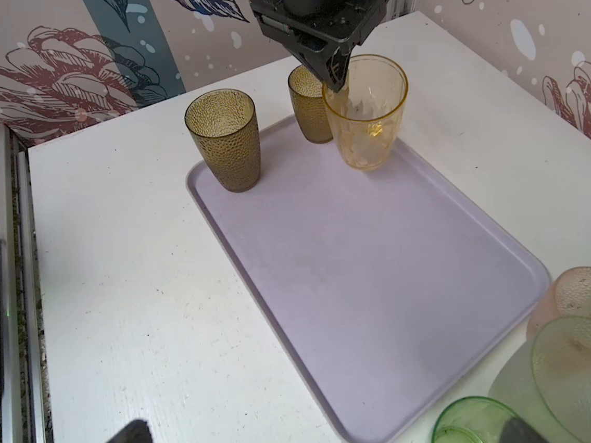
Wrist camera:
**Question:** What's the depth to the dimpled brown tumbler seen at <236, 146>?
**Answer:** 37.9 cm

**Question:** From this photo, how wide is the dimpled brown tumbler seen at <236, 146>?
**Answer:** 6.6 cm

**Question:** If I drew a straight line from the dimpled brown tumbler seen at <236, 146> to the lilac tray seen at <392, 285>, how long would it be?
**Answer:** 21.9 cm

